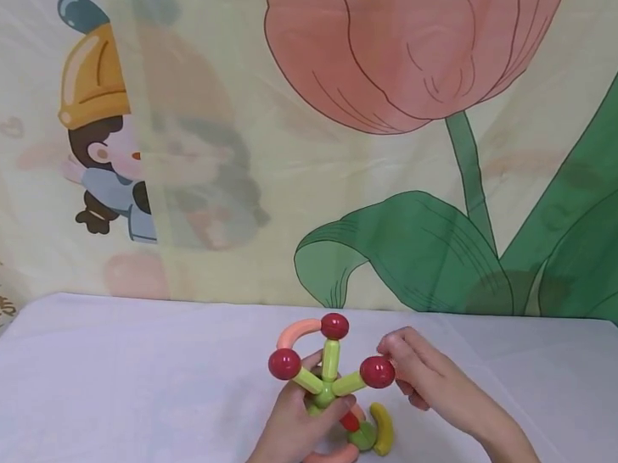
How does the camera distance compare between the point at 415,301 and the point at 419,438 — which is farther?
the point at 415,301

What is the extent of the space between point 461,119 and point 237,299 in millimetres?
457

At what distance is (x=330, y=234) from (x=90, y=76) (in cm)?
37.5

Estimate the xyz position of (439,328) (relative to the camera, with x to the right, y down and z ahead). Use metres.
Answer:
(0.209, 0.175, 0.664)

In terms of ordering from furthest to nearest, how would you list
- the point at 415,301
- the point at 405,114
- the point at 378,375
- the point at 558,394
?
the point at 415,301, the point at 558,394, the point at 405,114, the point at 378,375

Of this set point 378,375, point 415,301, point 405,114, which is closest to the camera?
point 378,375

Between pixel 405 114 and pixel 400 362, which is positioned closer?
pixel 400 362

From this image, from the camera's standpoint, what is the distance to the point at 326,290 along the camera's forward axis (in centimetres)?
66.4

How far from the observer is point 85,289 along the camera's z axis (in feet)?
2.21

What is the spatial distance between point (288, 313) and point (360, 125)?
0.38 metres

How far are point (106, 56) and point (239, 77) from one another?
15.5cm

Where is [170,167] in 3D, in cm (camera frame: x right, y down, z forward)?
(-18.0, -9.3, 50.8)

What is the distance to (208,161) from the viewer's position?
0.50m

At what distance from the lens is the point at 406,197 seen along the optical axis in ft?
1.82

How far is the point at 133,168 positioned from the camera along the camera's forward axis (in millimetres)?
517

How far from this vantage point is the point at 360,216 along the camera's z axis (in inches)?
22.40

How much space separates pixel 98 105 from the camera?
0.47 m

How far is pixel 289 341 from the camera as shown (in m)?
0.44

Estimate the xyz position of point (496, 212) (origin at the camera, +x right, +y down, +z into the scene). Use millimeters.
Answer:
(265, -29, 590)

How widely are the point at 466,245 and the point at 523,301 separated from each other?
6.62 inches

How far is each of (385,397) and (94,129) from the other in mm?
541

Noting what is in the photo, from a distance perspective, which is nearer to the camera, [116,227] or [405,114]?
[405,114]

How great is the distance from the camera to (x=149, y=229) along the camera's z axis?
22.95 inches
